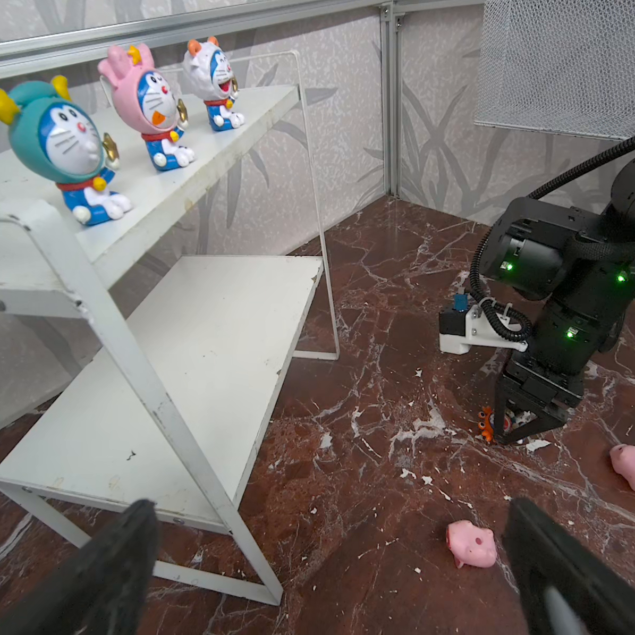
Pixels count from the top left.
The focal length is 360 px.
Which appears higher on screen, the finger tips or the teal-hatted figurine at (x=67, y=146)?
The teal-hatted figurine at (x=67, y=146).
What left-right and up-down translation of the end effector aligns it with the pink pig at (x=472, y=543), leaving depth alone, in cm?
Right by 13 cm / down by 23 cm.
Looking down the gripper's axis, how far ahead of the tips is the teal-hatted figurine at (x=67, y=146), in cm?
8 cm.
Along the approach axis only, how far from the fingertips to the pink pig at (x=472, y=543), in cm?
14 cm.
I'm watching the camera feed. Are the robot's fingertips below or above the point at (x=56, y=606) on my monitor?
Above.
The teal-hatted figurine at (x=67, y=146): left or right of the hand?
Left.
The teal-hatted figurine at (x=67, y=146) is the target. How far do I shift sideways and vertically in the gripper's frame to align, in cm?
Left by 9 cm / up by 8 cm.
